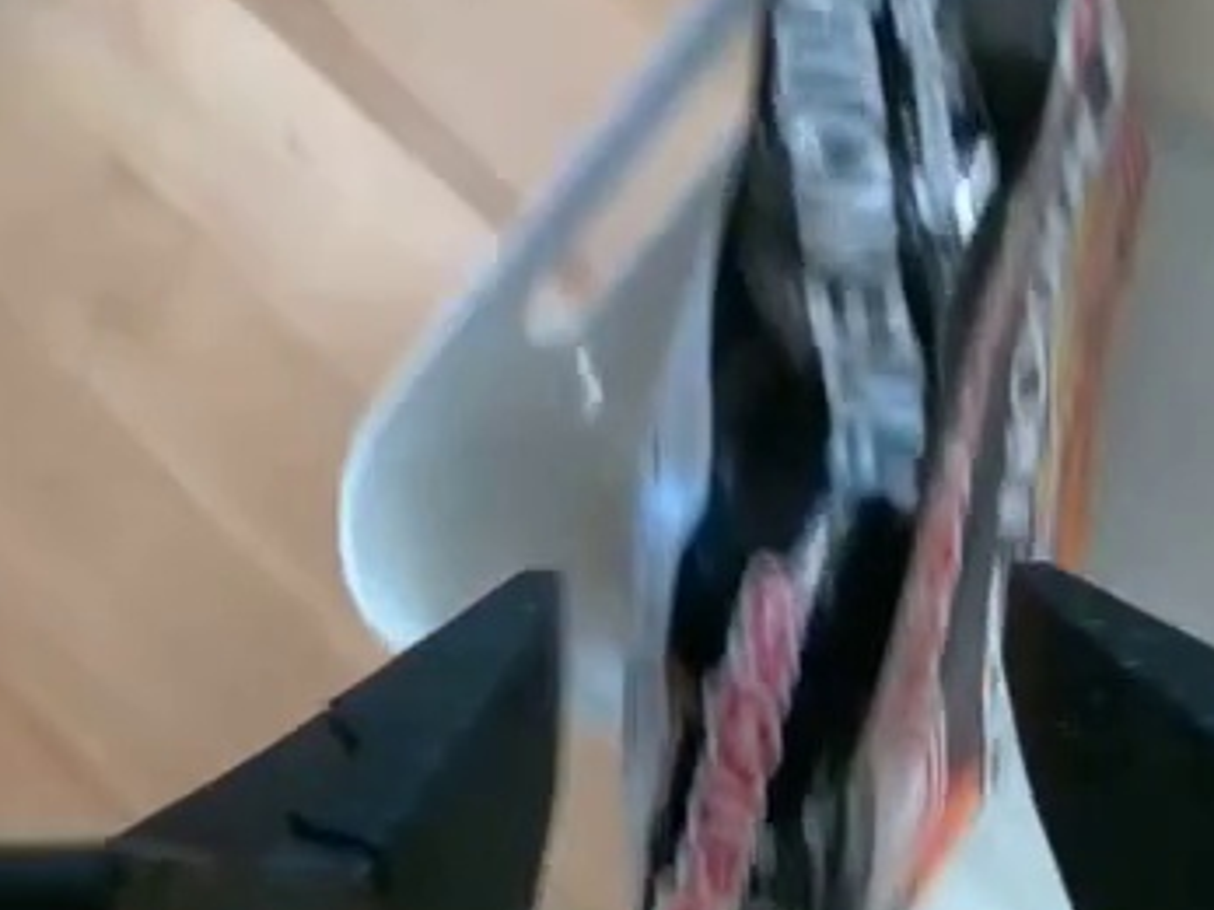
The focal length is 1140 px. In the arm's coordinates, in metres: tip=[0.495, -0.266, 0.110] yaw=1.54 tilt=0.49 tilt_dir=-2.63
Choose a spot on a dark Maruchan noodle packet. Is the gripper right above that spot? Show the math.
Dark Maruchan noodle packet: pixel (893, 383)
Going straight down, the gripper lands at: (795, 611)
Gap right in the image ~ 0.009 m
Gap up in the image ~ 0.021 m
Image right, in the arm's axes = (cos(yaw), sin(yaw)) = (cos(1.54), sin(1.54)) = (0.031, 1.000)
Image up, in the arm's axes = (-sin(yaw), cos(yaw)) = (-1.000, 0.031)
Move = gap right * image right + gap up * image up = 0.009 * (0.031, 1.000) + 0.021 * (-1.000, 0.031) = (-0.021, 0.010) m
Target = tip + move = (0.495, -0.266) + (-0.021, 0.010) = (0.474, -0.256) m
Distance to move = sqrt((-0.021)**2 + 0.010**2) = 0.023 m
Lined up (within 0.02 m)? 0.023 >= 0.02, so no
